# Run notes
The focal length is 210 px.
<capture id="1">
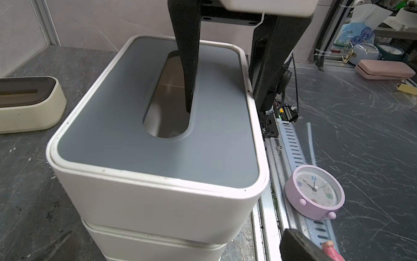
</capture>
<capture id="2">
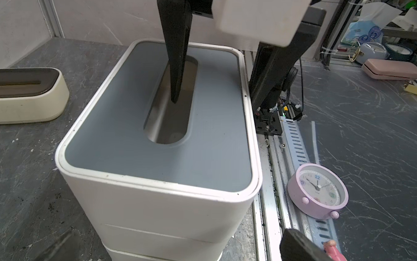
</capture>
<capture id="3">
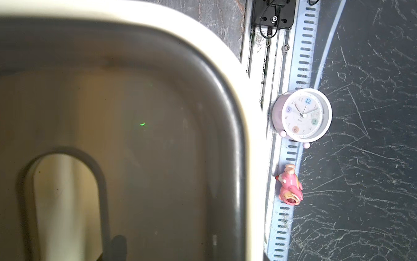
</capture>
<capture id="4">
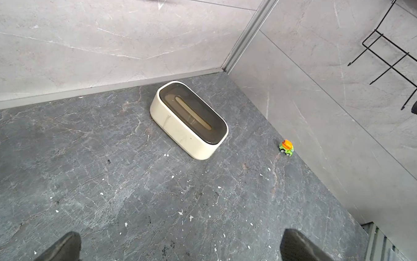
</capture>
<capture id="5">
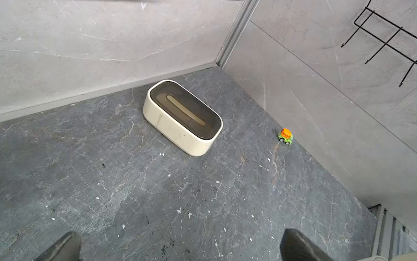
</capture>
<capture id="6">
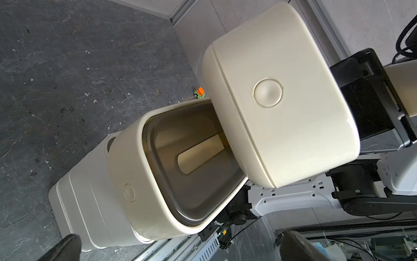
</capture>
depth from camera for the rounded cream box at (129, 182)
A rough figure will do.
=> approx. 18cm
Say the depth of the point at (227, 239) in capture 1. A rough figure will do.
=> approx. 13cm
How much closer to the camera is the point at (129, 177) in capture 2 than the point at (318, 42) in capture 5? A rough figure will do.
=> 60cm
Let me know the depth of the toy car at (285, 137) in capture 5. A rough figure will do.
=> approx. 71cm
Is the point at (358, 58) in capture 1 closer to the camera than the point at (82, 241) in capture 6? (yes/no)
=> no
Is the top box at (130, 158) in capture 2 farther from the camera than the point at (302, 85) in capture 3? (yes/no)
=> no
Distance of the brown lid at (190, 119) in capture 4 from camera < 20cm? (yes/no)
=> no
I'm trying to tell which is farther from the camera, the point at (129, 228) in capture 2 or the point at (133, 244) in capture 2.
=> the point at (133, 244) in capture 2
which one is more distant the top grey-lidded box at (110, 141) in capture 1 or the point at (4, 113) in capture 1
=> the point at (4, 113) in capture 1
